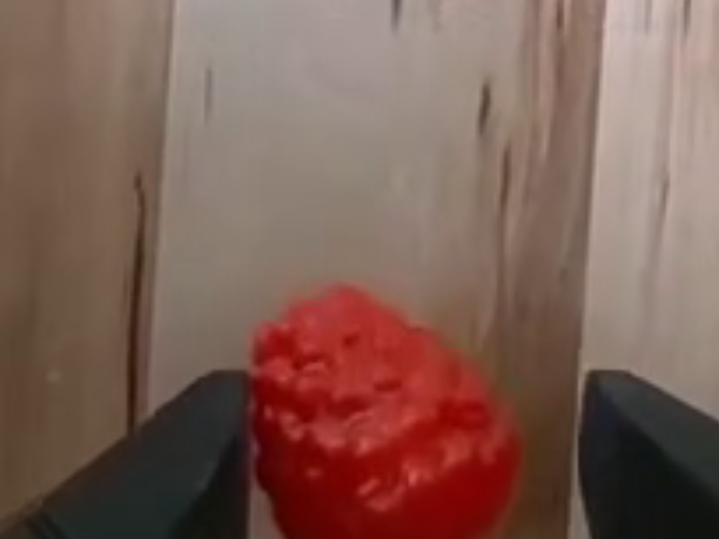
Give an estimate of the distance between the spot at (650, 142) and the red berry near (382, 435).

4.3 cm

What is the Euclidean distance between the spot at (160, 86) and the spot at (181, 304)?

2.2 cm

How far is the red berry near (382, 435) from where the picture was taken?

10.5 cm

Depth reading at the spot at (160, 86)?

11.5 cm

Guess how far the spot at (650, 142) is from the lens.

12.1 cm

